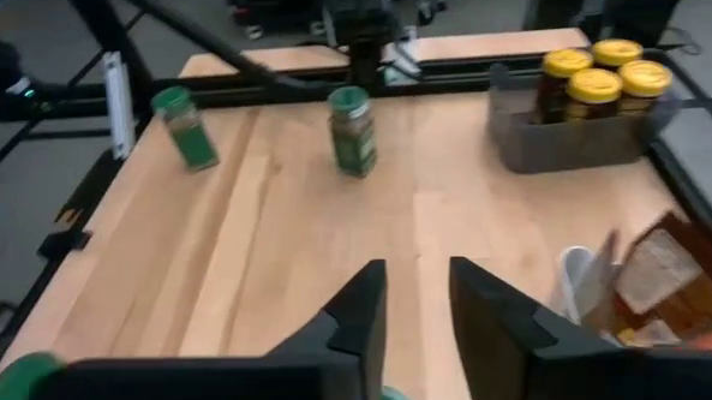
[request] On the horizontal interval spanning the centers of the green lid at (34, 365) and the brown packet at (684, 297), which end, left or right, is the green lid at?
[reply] left
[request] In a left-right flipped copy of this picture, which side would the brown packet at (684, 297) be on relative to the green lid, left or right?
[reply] left
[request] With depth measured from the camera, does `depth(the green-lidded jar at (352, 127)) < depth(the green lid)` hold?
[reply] no
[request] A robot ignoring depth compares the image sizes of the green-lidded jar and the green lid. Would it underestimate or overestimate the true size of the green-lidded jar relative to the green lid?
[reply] underestimate
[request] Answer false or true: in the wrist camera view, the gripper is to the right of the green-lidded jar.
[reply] true
